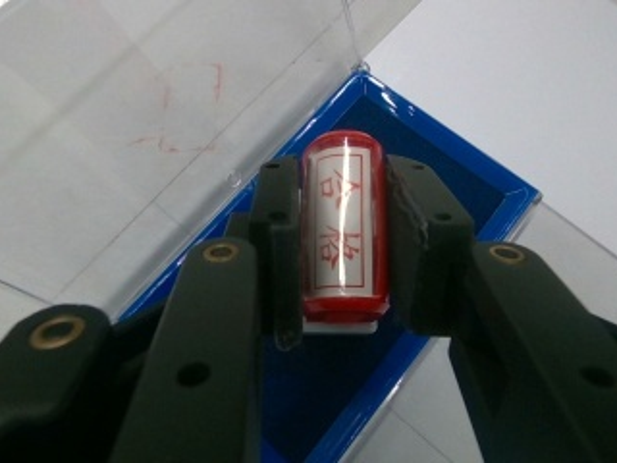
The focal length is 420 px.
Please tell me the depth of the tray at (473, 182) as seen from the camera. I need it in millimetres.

154

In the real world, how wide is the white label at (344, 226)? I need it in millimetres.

15

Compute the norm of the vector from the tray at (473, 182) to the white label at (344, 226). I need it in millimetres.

74

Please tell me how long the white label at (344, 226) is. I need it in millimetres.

37

